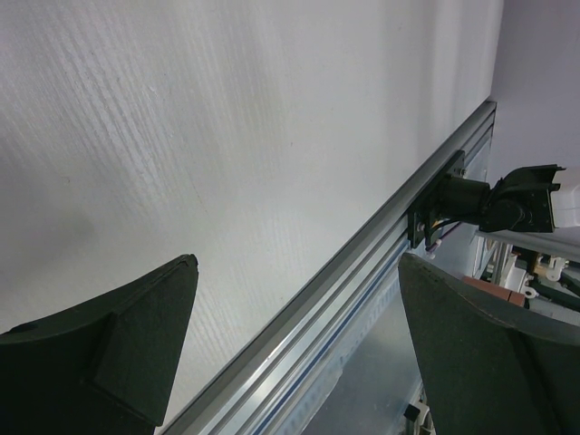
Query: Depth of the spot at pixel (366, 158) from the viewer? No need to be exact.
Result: approximately 34 cm
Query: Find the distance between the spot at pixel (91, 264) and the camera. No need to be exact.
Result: approximately 16 cm
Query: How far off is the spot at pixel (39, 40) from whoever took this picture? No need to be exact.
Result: approximately 12 cm
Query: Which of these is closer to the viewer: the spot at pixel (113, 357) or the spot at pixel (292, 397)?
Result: the spot at pixel (113, 357)
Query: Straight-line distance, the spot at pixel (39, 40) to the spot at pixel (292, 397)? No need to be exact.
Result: approximately 32 cm
